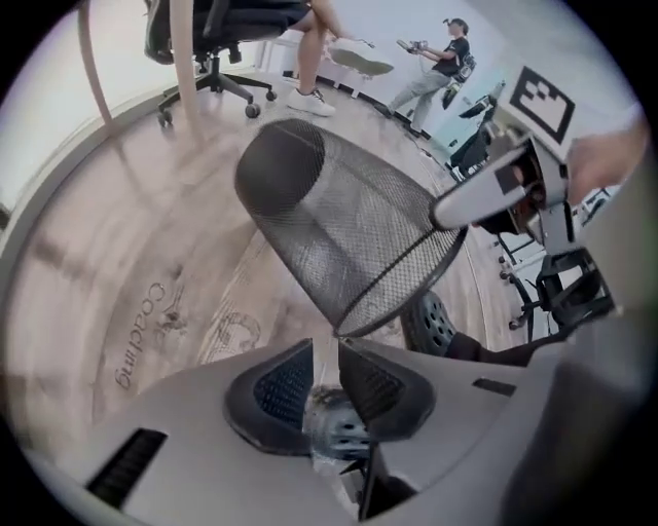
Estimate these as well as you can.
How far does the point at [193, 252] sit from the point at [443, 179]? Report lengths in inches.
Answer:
It comes to 65.6 in.
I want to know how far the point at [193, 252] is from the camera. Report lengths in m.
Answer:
The camera is 0.233 m from the point at [193, 252].
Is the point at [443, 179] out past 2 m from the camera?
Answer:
no
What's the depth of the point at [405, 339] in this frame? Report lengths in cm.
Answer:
31.0 cm or so.
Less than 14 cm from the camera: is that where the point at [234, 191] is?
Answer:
no
